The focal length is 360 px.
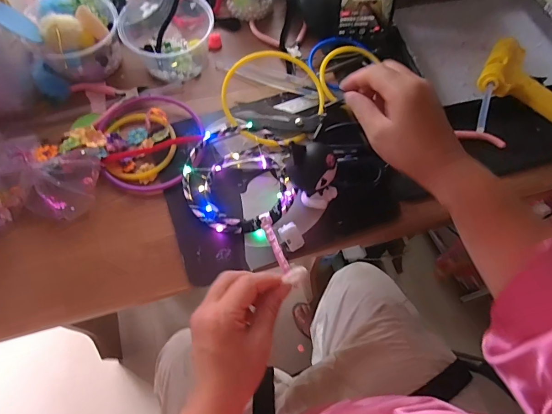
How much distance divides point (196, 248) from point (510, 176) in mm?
431

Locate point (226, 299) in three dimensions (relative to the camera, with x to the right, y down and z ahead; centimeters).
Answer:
(-4.0, 7.4, 28.6)

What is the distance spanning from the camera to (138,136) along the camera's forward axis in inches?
17.11

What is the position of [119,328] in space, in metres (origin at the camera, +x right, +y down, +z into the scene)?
(-0.432, 0.335, 0.985)

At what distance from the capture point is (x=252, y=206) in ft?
1.328

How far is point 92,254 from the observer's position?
0.378 meters

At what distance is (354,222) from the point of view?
0.417 m

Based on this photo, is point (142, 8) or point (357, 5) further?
point (142, 8)

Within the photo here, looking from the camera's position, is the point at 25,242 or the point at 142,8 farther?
the point at 142,8

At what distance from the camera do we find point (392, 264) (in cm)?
99.9

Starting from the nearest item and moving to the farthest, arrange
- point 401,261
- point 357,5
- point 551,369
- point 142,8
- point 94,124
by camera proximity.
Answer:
point 551,369 → point 94,124 → point 357,5 → point 142,8 → point 401,261

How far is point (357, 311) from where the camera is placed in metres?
0.588

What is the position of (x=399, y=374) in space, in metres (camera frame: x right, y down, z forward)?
(0.181, 0.246, 0.529)

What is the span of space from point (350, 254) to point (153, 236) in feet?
1.823

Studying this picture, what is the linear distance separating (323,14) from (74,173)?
1.266 feet

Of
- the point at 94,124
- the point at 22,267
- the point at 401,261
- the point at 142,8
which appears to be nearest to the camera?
the point at 22,267

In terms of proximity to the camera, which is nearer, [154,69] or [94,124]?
[94,124]

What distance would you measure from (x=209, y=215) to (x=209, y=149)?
3.15 inches

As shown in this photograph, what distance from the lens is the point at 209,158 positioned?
0.416 meters

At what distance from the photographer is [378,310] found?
1.876 feet

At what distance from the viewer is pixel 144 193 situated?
1.326 feet

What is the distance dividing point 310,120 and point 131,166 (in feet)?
0.720

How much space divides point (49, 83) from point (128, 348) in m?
0.776
